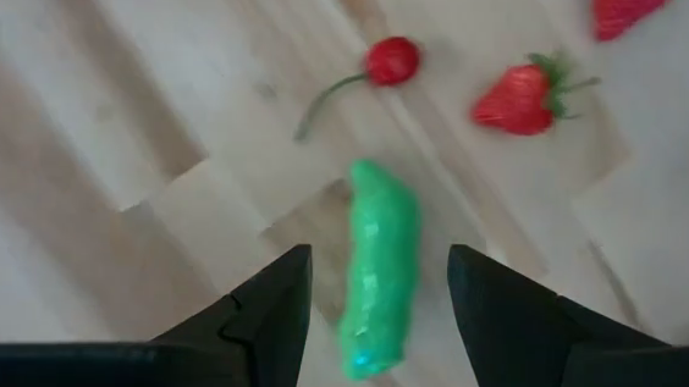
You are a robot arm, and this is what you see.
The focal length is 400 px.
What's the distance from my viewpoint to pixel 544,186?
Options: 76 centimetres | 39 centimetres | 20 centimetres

20 centimetres

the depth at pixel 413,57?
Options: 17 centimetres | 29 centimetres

17 centimetres

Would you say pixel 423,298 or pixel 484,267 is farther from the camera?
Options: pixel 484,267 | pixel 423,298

pixel 423,298

